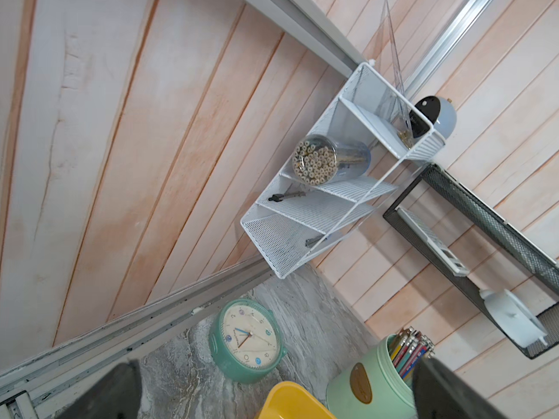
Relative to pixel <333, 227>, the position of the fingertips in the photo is lower.
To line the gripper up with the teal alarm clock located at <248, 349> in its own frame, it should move 1.8 inches to the left and 12.1 inches down.
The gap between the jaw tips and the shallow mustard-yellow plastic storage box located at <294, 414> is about 16.4 inches.
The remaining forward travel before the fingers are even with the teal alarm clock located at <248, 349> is 9.8 inches.
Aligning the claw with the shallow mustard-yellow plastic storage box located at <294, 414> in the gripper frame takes 1.1 inches to the right and 14.5 inches down.
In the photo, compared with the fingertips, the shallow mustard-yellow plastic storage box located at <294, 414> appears lower.
